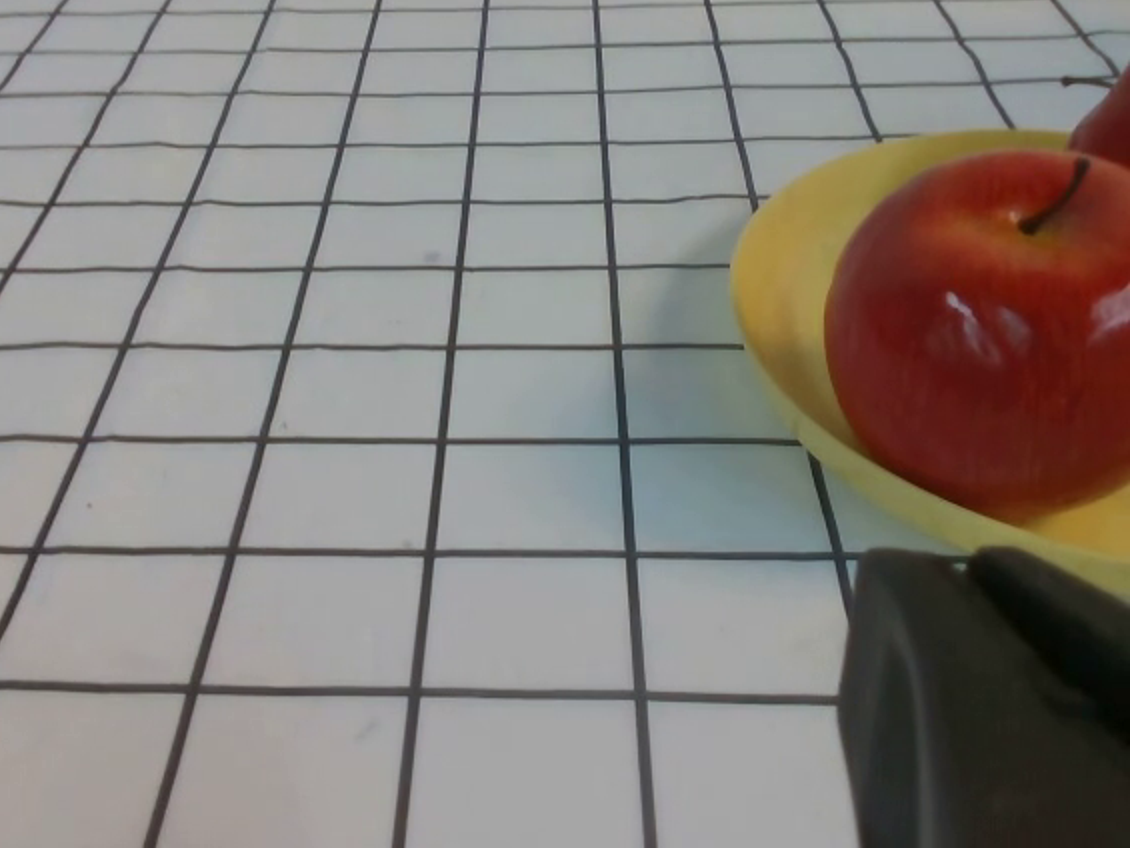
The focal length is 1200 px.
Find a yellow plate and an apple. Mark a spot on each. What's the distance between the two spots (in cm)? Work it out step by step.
Yellow plate: at (795, 239), depth ≈ 36.5 cm
Apple: at (977, 319), depth ≈ 24.7 cm
Gap across the image ≈ 3.1 cm
Depth gap = 36.5 − 24.7 = 11.8 cm
Distance = √(gap across the image² + depth gap²) = √(3.1² + 11.8²) = 12.2 cm
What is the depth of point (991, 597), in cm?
10.0
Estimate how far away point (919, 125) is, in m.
0.43
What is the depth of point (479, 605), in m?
0.28
